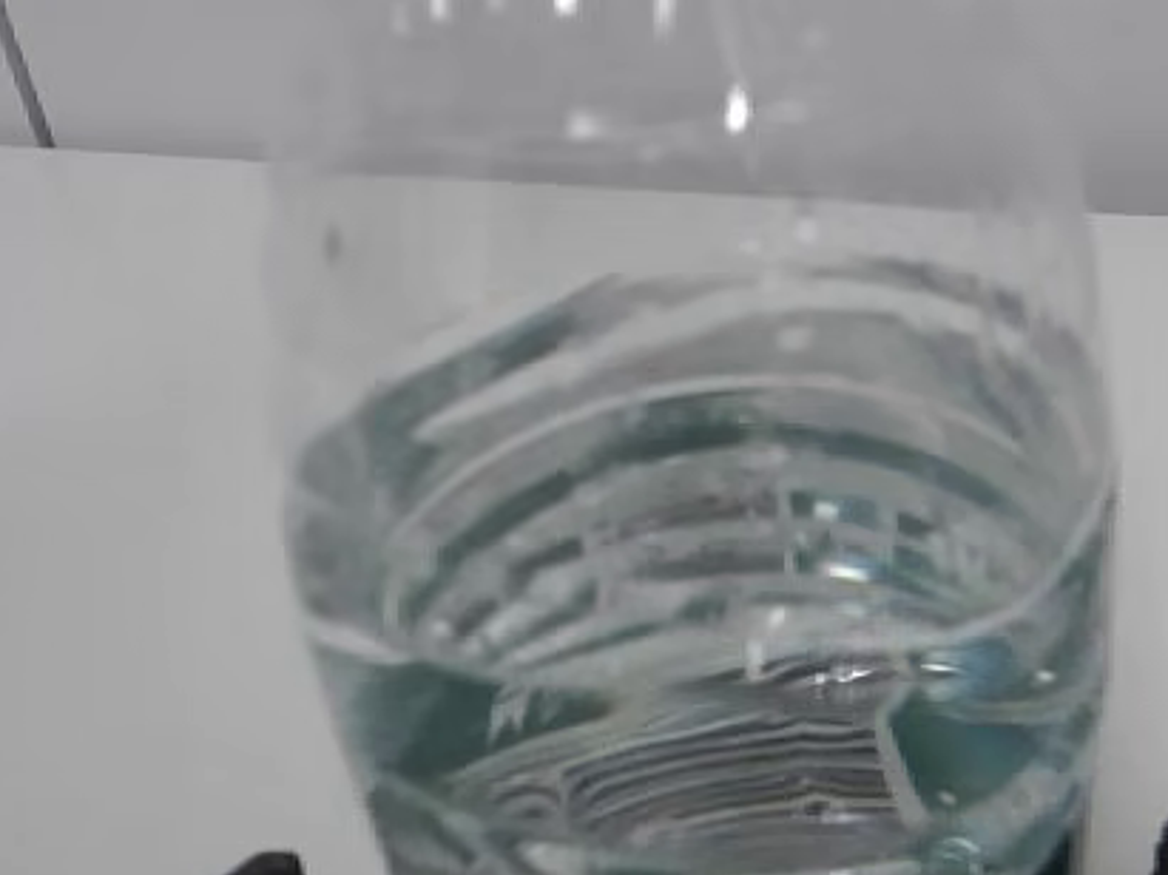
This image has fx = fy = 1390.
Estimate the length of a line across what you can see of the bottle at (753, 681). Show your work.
Real size ≈ 13.6 cm
Edge pixels: (325, 681), (1104, 681)
Apparent size = 1104 − 325 = 779 px
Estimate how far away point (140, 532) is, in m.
0.293
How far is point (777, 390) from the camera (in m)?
0.310
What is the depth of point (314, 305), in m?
0.369
